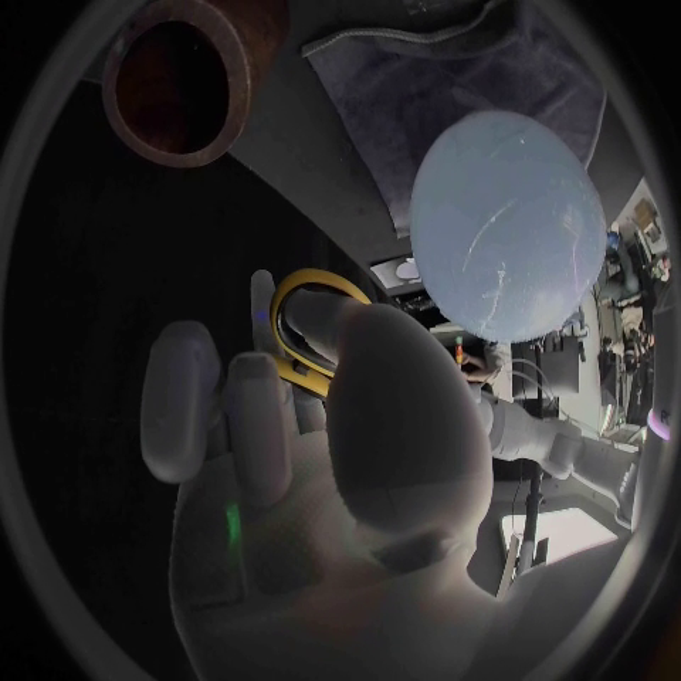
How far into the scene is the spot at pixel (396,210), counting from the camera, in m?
0.258 m.

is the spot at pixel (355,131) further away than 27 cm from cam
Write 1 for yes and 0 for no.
0

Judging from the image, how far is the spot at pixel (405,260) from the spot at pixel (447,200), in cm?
Around 30.4 cm, point to point.

